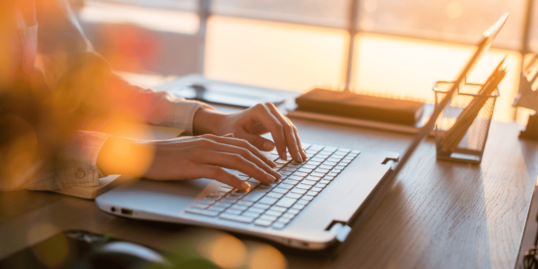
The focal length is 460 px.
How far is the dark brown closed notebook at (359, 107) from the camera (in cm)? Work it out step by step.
Edge pixels: (297, 97), (422, 114)
Real size ≈ 33.0 cm
Size in the image = sqrt((422 - 297)^2 + (114 - 97)^2) = 126 px
Distance from the camera = focal length * real size / size in the image = 460 * 33.0 / 126 = 120.5 cm
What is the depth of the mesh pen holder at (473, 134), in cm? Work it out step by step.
Edge pixels: (465, 83), (465, 162)
Real size ≈ 16.3 cm
Size in the image = 162 - 83 = 79 px
Distance from the camera = focal length * real size / size in the image = 460 * 16.3 / 79 = 94.9 cm
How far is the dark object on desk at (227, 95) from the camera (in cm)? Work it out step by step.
Edge pixels: (172, 89), (280, 104)
Real size ≈ 32.2 cm
Size in the image = sqrt((280 - 172)^2 + (104 - 89)^2) = 109 px
Distance from the camera = focal length * real size / size in the image = 460 * 32.2 / 109 = 135.9 cm
